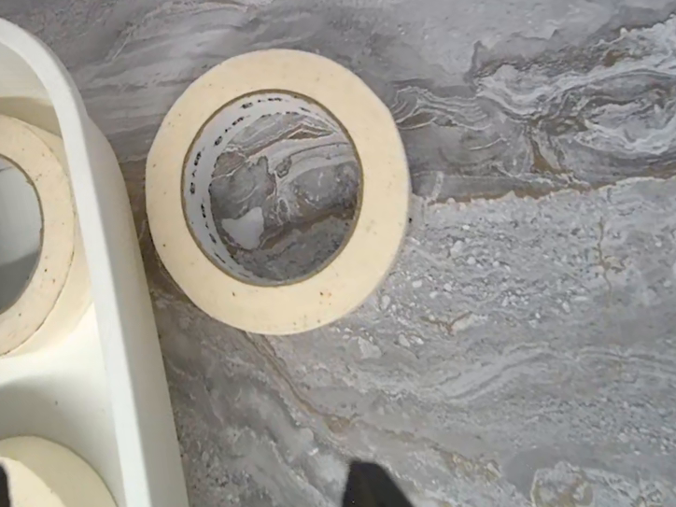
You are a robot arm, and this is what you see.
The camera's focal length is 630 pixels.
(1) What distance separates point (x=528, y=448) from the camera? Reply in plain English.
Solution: Relative to the camera, point (x=528, y=448) sits at a depth of 29.3cm.
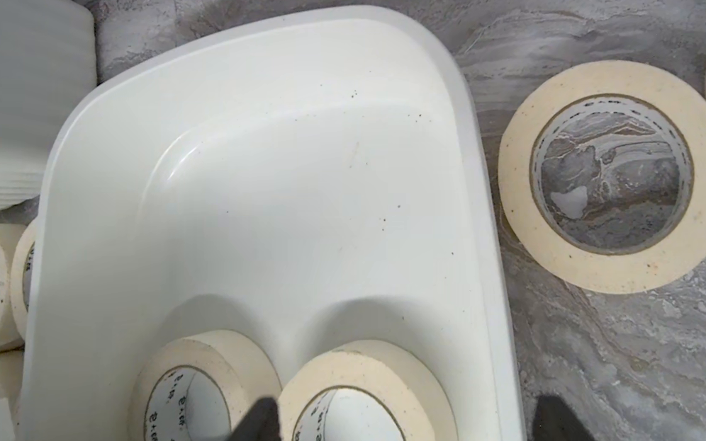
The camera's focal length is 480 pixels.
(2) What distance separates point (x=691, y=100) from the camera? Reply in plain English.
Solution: Relative to the camera, point (x=691, y=100) sits at a depth of 21.8cm.
